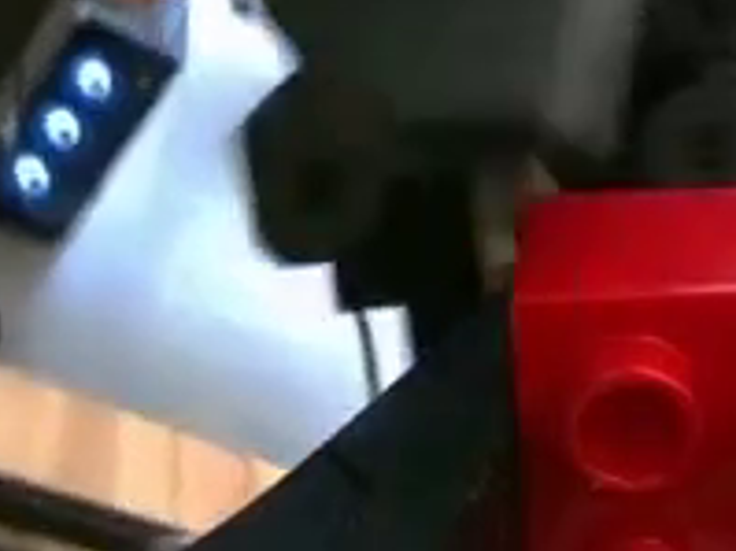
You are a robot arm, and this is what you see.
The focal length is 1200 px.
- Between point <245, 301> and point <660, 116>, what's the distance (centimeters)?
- ~273.5 cm.
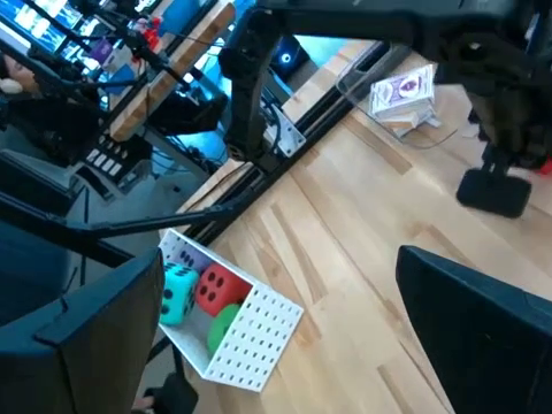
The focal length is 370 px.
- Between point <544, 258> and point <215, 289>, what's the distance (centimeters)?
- ~43.4 cm.
